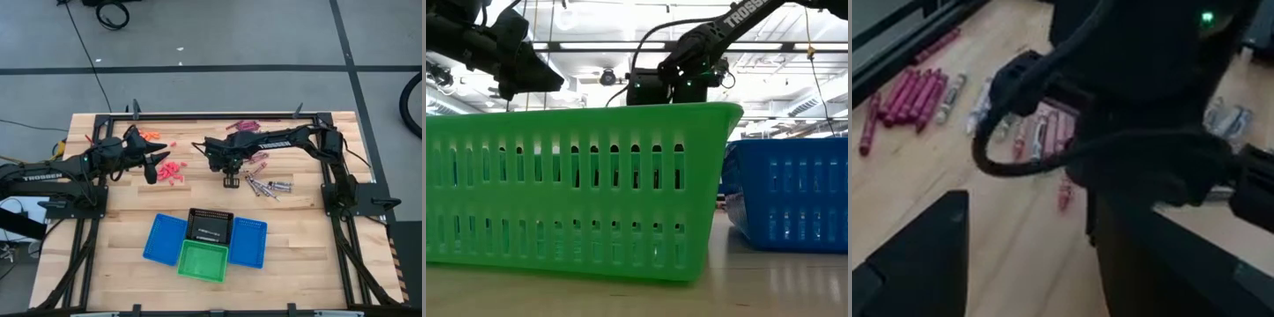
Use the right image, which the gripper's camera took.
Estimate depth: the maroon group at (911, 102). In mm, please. 480
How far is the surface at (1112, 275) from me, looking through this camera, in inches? 3.9
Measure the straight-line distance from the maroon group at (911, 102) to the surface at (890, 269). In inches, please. 16.9
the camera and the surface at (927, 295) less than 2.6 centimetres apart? No
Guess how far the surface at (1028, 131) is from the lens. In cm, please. 48.3
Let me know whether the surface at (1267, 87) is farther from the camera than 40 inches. No
